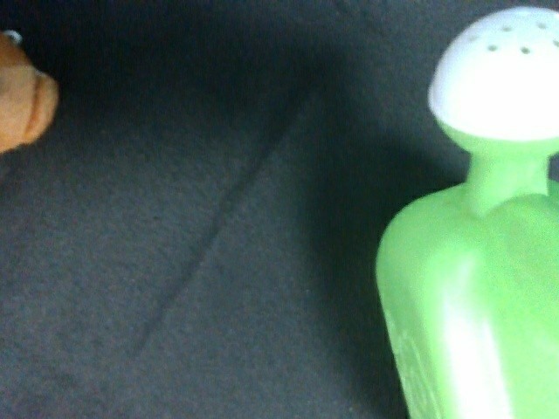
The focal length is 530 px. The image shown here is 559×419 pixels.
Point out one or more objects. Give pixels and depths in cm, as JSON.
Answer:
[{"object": "tablecloth", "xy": [200, 262], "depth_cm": 21.6}, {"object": "can", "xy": [472, 287], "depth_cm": 13.1}]

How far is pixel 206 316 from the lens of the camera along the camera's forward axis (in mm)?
216

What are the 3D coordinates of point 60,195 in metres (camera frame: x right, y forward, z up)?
(-0.089, 0.218, 0.006)

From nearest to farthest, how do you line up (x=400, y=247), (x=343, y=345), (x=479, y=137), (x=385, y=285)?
(x=479, y=137)
(x=400, y=247)
(x=385, y=285)
(x=343, y=345)

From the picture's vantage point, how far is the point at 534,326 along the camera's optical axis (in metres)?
0.12

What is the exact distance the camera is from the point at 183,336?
0.708 feet

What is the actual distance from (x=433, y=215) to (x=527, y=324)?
0.04m

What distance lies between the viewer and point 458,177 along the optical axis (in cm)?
21.3

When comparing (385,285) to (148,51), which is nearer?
(385,285)

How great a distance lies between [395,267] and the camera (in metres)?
0.16

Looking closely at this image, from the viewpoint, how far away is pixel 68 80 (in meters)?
0.22

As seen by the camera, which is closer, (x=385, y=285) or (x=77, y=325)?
(x=385, y=285)

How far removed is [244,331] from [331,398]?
44 mm

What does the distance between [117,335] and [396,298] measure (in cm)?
11.6

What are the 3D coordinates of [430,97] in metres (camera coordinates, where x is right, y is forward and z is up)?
(0.034, 0.121, 0.026)

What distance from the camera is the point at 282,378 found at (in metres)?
0.21

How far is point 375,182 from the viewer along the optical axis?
214mm

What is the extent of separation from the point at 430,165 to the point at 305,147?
51 mm
